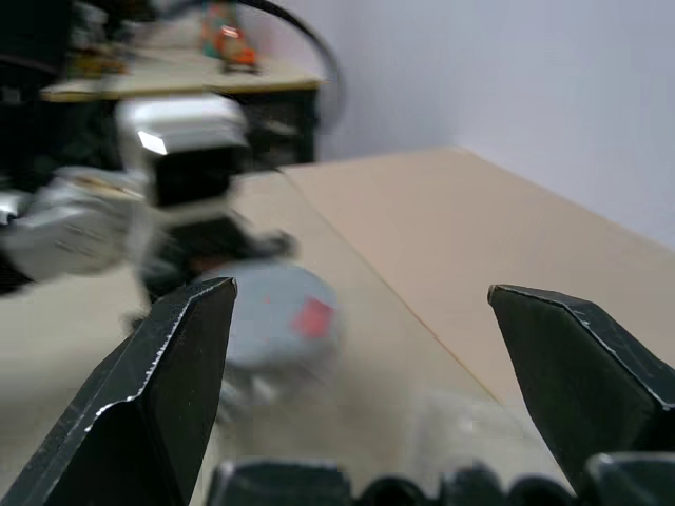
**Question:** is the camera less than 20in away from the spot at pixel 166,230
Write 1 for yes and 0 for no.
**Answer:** 1

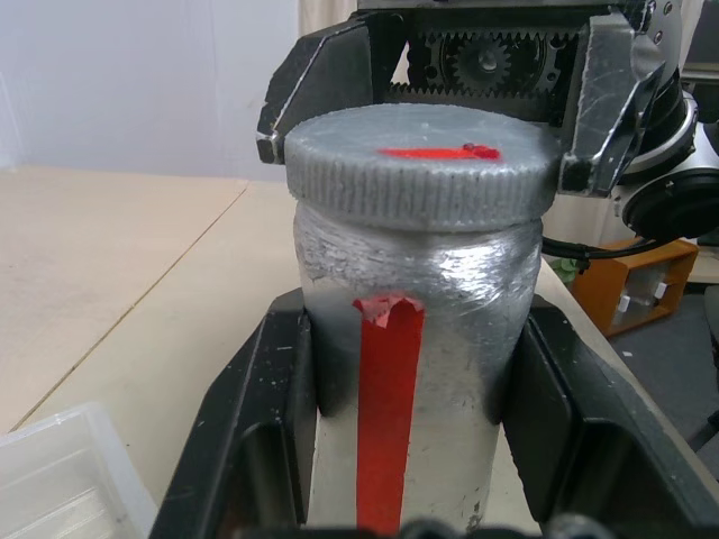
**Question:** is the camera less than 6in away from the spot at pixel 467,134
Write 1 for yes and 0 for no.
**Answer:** 1

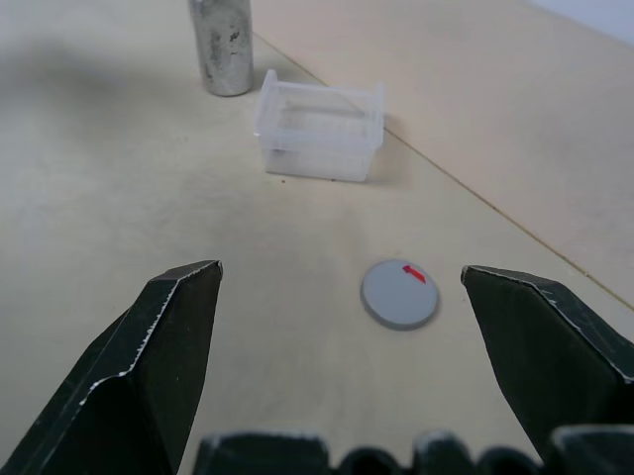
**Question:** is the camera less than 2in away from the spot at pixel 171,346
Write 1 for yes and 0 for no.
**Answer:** 0

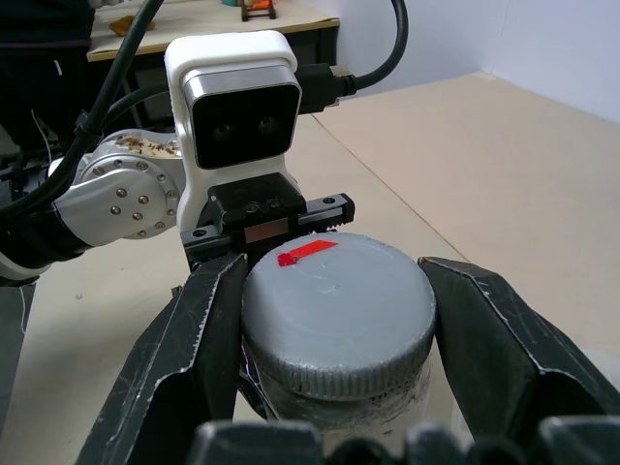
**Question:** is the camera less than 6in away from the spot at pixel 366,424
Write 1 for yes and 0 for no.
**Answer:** 1

